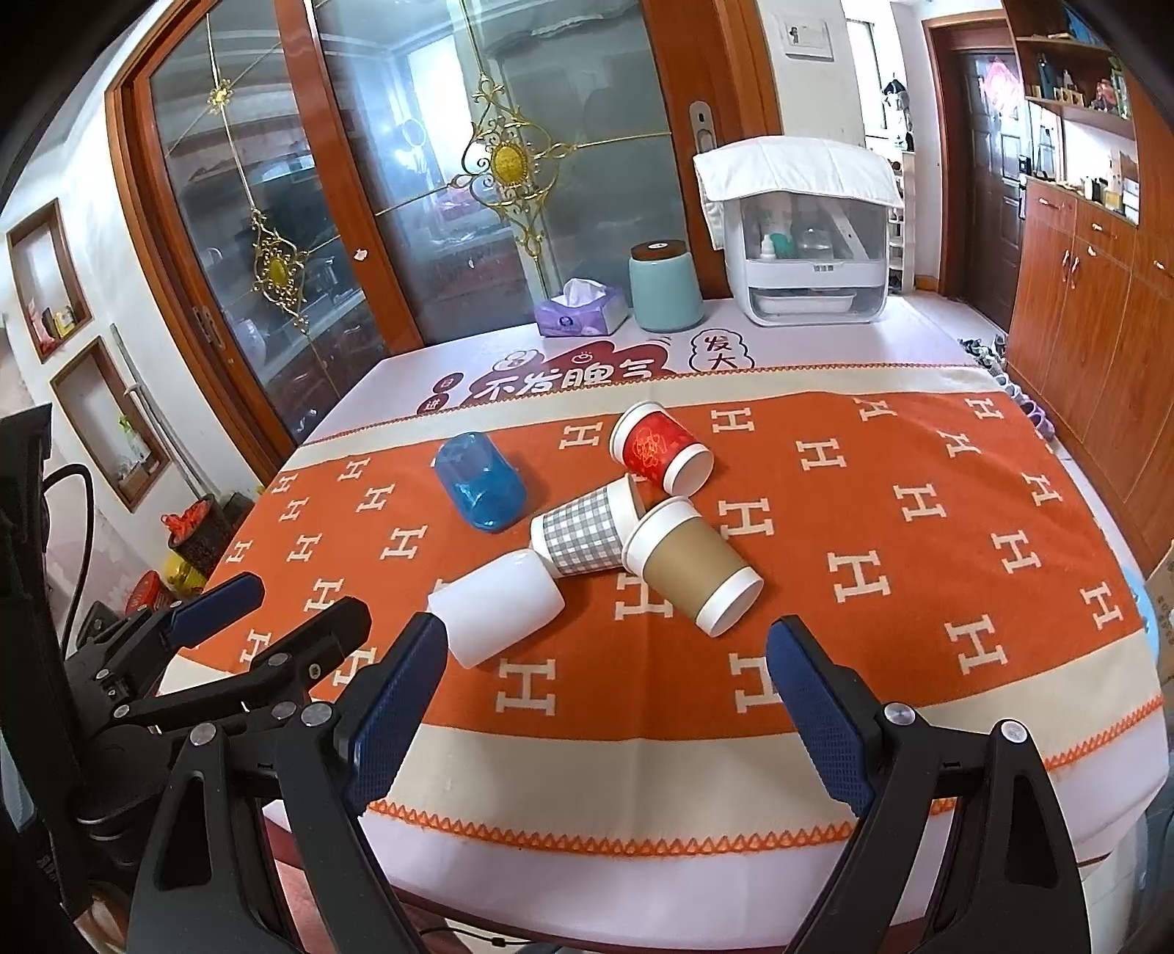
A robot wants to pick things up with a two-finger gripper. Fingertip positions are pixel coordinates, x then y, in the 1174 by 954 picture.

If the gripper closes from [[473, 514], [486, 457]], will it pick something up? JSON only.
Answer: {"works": false, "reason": "too_narrow"}

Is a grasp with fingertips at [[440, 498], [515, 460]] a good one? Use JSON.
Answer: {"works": true}

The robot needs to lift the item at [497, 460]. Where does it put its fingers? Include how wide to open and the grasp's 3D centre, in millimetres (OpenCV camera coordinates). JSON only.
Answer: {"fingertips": [[443, 506], [516, 462]], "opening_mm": 88, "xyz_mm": [-131, -21, 451]}

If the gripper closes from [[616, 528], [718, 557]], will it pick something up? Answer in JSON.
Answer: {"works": false, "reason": "slips"}

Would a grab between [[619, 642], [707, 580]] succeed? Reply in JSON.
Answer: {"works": false, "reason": "finger_hits_object"}

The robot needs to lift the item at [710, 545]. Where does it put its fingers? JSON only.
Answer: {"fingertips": [[630, 586], [728, 534]]}

